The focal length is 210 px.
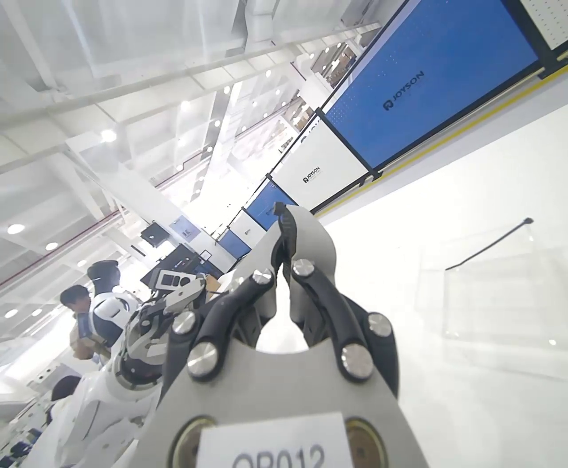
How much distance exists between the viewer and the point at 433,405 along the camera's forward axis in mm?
170

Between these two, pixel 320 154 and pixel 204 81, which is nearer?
pixel 320 154

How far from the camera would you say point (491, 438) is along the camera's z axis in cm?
13.4

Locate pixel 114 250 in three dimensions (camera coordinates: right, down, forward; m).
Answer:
(-4.840, 0.782, 5.502)

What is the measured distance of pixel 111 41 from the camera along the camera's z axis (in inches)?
152.20

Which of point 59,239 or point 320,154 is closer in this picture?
point 320,154

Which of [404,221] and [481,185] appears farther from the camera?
[404,221]

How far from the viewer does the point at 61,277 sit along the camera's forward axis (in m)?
5.02

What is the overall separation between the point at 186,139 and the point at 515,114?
22.950ft

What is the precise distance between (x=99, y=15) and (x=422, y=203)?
603.0cm

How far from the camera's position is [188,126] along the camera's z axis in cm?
595.0

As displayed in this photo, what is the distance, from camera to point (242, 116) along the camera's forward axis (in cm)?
681.9

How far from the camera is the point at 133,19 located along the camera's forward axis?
3882 mm

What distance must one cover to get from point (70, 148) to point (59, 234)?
2.42 metres

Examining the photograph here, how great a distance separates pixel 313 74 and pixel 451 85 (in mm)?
7263

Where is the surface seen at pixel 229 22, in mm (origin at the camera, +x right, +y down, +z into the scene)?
(-1574, -5413, 5373)

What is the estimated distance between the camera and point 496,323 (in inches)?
7.03
